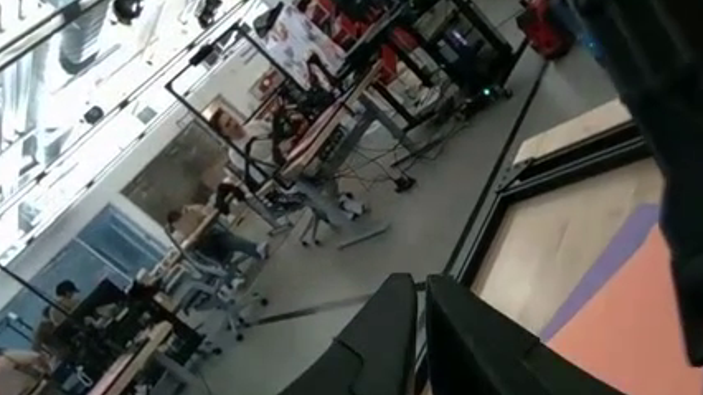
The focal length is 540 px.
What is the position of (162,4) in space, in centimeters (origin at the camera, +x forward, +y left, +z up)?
(474.5, 165.3, 169.1)

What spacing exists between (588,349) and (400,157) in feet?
14.03

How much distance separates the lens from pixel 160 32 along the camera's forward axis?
4.78 meters

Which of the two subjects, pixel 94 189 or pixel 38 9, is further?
pixel 94 189

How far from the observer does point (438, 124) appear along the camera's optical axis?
4.61 metres

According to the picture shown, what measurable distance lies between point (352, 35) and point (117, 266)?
2829mm

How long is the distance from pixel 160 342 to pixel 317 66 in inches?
90.61

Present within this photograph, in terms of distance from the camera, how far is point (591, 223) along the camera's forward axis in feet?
2.16

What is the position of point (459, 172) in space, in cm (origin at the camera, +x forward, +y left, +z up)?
(371.2, -75.5, 17.2)

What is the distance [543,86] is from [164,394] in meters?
3.27

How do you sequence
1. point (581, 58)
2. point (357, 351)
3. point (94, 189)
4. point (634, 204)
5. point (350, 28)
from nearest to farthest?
point (357, 351) < point (634, 204) < point (581, 58) < point (350, 28) < point (94, 189)

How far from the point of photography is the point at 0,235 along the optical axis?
4.44 meters

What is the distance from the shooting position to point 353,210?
452.9 cm

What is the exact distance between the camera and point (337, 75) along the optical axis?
4198 mm

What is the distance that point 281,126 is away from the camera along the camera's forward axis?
4230 millimetres

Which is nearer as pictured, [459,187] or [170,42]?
[459,187]

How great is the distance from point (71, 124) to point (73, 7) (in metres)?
1.34

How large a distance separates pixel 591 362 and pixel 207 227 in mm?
4590

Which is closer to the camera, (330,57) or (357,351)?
(357,351)

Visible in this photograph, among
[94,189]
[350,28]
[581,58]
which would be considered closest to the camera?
[581,58]

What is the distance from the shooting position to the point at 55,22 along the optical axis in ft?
11.46

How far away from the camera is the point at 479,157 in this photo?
3.62 metres

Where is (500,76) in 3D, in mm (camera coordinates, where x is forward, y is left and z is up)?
(4158, -1172, 944)
